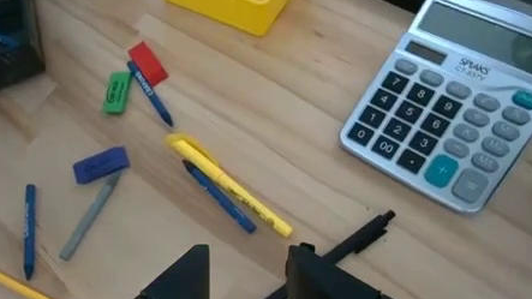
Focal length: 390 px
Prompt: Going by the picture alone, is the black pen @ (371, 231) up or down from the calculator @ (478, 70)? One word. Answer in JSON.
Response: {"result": "down"}

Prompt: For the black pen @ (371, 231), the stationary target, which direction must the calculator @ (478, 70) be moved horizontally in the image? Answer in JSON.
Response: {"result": "left"}

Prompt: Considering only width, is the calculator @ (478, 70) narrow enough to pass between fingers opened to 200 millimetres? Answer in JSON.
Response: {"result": true}

